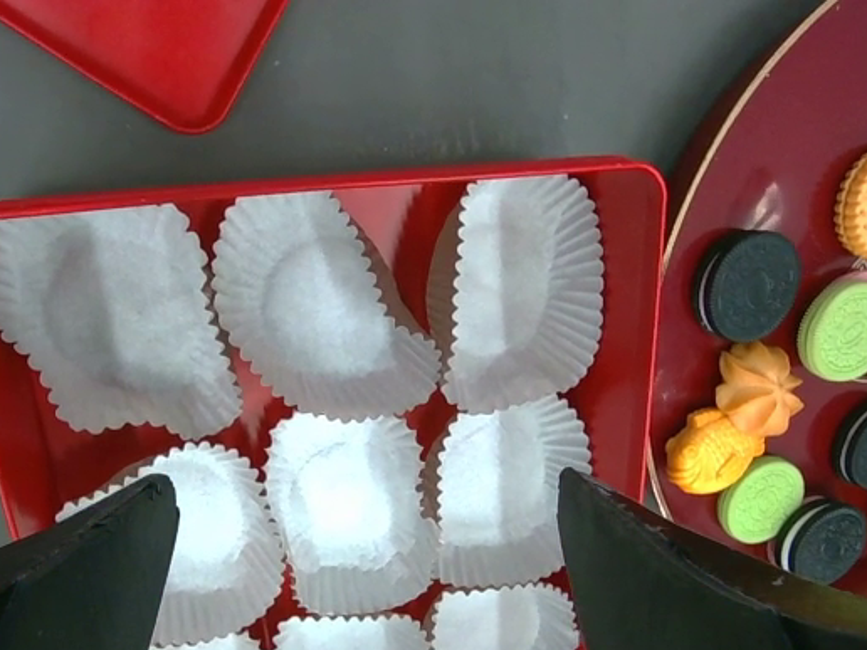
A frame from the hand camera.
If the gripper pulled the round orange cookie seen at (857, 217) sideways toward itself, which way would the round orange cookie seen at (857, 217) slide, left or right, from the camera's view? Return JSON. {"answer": "left"}
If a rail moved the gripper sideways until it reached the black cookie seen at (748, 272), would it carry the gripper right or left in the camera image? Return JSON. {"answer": "right"}
